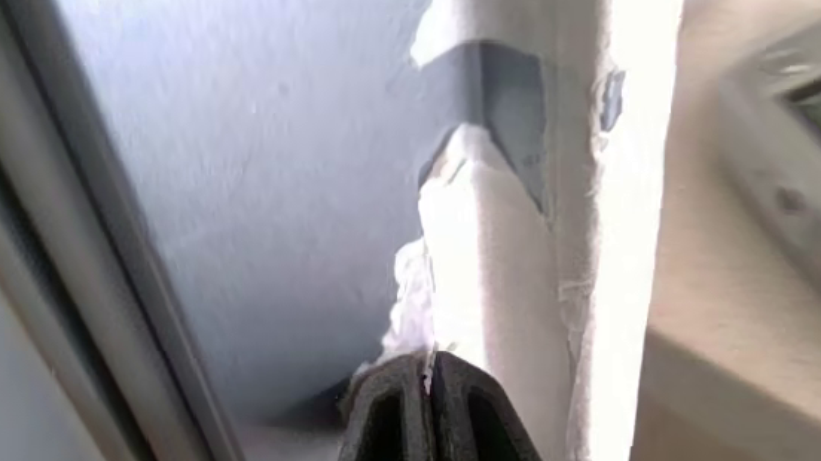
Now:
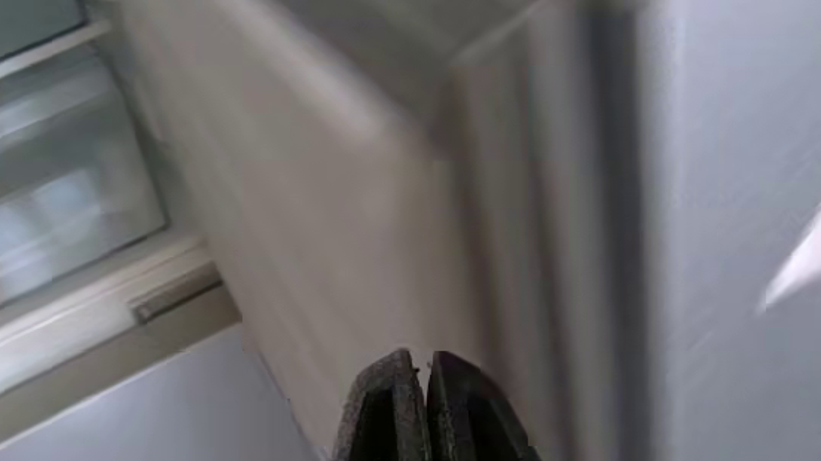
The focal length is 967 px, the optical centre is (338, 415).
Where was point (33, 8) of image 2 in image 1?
out of view
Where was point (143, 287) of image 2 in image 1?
out of view
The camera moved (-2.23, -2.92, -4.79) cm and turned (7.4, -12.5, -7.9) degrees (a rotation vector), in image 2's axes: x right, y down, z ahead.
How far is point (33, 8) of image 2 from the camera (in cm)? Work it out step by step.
In image 1: out of view, so can't triangulate
Depth by eye ≈ 66.3 cm
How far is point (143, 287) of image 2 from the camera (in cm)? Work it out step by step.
In image 1: out of view, so can't triangulate
Depth by eye ≈ 77.8 cm
